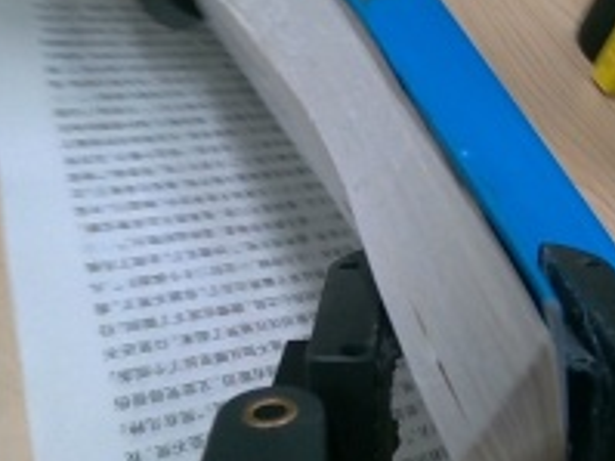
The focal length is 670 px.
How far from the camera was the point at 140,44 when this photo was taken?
0.270m

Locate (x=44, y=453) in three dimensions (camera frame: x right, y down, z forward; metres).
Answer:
(-0.062, 0.053, 0.169)

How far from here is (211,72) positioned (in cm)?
26.6

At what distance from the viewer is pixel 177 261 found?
0.209 metres

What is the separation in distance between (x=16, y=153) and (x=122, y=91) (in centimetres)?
4.4

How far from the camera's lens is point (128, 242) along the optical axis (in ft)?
0.690

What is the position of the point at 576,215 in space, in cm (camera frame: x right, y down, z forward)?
(8.6, -0.5, 20.7)

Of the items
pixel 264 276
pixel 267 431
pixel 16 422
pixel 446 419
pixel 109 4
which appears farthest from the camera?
pixel 109 4

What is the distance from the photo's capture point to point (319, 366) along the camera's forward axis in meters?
0.075

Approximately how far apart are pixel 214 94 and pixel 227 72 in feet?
0.046

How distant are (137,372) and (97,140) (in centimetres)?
8.7

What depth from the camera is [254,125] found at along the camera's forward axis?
0.827 feet

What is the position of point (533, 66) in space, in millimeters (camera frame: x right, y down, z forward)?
(107, -78, 310)

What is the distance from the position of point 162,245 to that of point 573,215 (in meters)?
0.128

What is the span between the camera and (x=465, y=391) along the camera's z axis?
3.60 inches

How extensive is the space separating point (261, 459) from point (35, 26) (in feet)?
0.799

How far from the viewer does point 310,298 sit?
20.8 cm

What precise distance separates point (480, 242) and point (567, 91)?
0.222 m

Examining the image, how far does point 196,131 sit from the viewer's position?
245 mm

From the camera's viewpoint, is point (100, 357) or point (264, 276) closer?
point (100, 357)

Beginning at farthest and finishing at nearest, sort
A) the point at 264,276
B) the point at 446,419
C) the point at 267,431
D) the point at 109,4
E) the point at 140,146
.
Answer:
1. the point at 109,4
2. the point at 140,146
3. the point at 264,276
4. the point at 446,419
5. the point at 267,431

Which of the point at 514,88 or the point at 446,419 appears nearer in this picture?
the point at 446,419

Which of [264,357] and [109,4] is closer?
[264,357]
